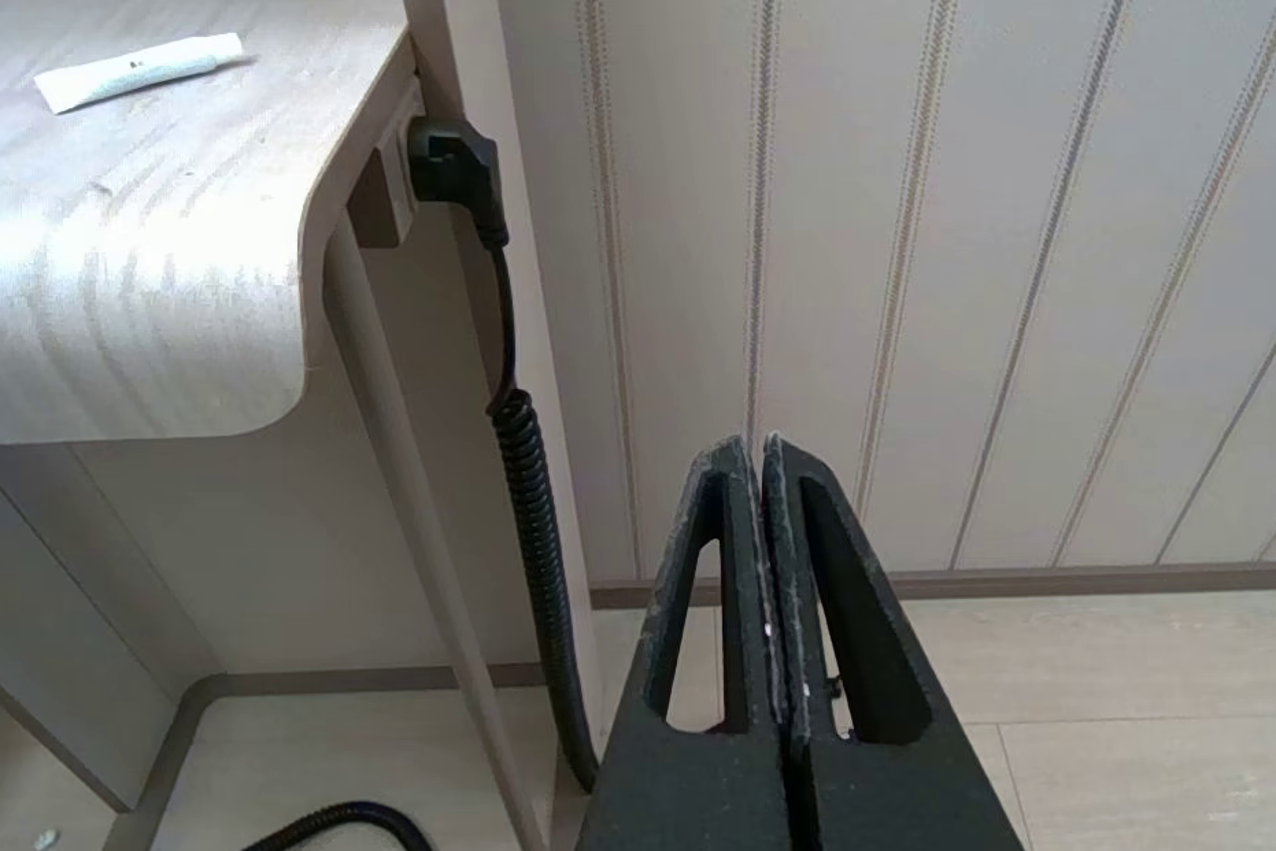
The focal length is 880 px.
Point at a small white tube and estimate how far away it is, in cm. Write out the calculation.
Position in the image: (82, 84)
Edge pixels: (42, 95), (242, 45)
Size in pixels = sqrt((242 - 42)^2 + (95 - 45)^2) = 206 px
Real size: about 7.5 cm
Distance from the camera = focal length * real size / size in pixels = 880 * 7.5 / 206 = 32.0 cm
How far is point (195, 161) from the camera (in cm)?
30.5
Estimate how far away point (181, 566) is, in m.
0.94
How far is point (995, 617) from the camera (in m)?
1.14
